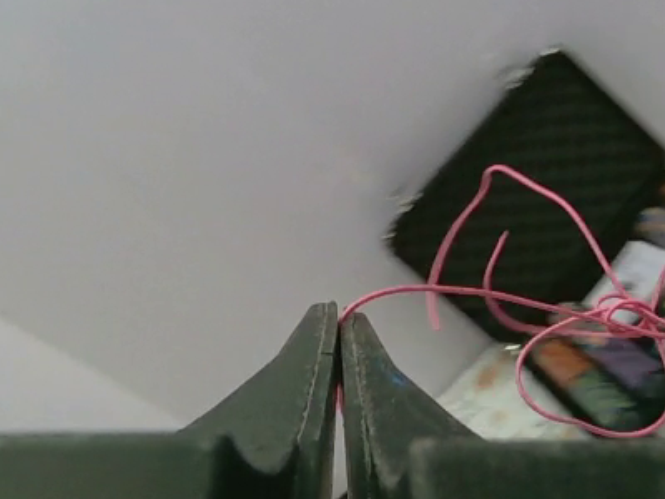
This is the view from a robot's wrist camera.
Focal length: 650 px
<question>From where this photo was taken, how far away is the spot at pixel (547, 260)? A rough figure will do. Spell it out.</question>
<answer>Seventy-six centimetres</answer>
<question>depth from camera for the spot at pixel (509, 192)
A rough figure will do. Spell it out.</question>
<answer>Seventy-five centimetres</answer>
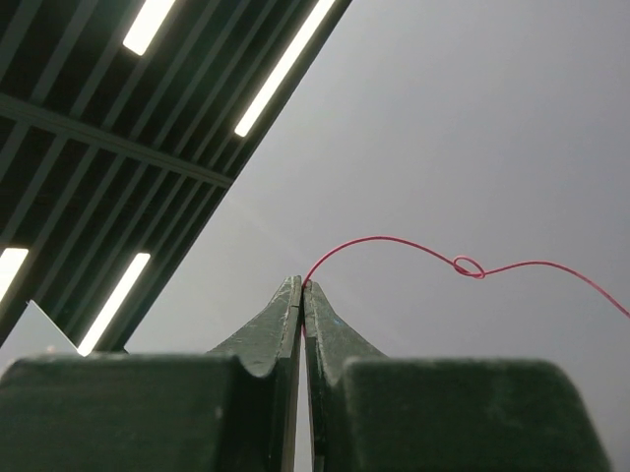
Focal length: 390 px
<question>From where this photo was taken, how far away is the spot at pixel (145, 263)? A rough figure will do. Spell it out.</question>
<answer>Two hundred thirty-five centimetres</answer>
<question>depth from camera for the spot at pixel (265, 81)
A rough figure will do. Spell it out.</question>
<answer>Two hundred eighteen centimetres</answer>
